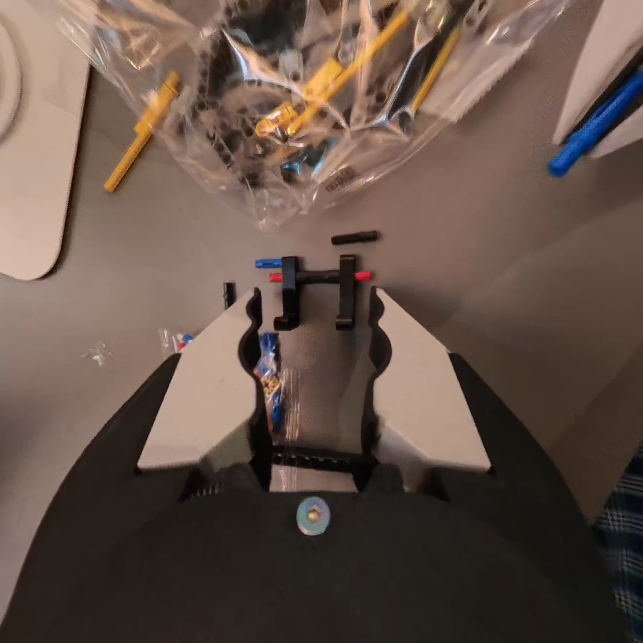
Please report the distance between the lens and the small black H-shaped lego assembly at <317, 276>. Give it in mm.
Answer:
About 153 mm from the camera.
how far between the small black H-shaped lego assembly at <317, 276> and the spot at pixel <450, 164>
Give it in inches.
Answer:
Estimated: 3.4 in.
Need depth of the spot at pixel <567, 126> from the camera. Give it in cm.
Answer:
The camera is 7.8 cm from the spot at pixel <567, 126>.
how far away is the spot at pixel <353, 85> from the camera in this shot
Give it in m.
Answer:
It's about 0.140 m away.
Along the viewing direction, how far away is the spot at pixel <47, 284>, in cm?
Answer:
I'd say 18.8 cm.
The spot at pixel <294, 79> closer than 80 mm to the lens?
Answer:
No
